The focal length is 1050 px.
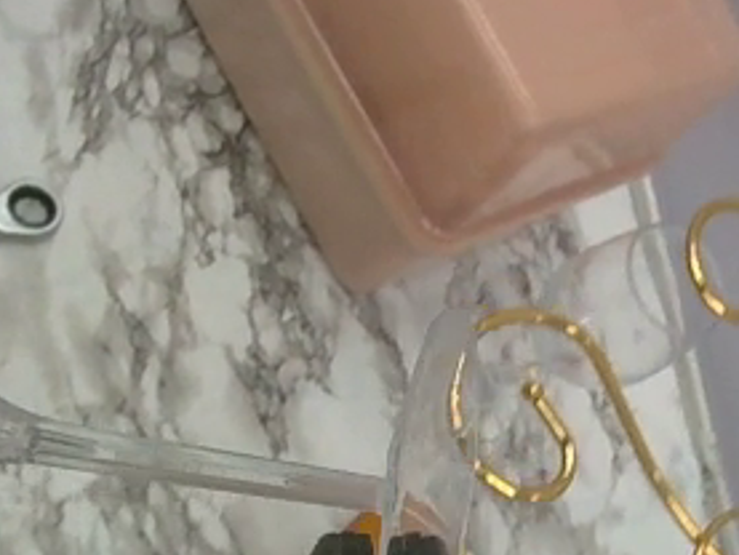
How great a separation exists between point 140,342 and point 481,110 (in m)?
0.230

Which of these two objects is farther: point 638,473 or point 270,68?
point 638,473

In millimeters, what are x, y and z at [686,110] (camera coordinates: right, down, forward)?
(177, -92, 592)

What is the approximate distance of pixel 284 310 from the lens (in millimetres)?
642

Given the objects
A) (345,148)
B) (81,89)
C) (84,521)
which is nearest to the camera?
(84,521)

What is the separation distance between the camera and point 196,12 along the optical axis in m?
0.682

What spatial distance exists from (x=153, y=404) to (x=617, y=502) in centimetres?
32.3

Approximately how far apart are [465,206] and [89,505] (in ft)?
0.818

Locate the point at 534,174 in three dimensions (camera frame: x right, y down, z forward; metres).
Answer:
(0.084, -0.051, 0.541)

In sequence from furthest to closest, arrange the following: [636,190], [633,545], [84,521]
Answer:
[636,190] > [633,545] > [84,521]

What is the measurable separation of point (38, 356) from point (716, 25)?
407 mm

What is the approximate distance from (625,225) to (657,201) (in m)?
0.044

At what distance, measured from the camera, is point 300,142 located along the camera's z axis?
635 mm

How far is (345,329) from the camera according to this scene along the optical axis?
65.6cm

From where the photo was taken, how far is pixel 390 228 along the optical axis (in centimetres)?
58.1

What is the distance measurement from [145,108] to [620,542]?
413 mm

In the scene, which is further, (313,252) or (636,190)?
(636,190)

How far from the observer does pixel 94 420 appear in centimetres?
56.4

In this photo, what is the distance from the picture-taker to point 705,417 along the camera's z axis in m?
0.767

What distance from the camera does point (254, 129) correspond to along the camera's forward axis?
0.677m

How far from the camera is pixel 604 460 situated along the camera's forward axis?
0.708m

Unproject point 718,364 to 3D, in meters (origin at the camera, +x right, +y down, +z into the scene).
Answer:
(0.261, 0.064, 0.767)

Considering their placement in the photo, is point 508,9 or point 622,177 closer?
point 508,9
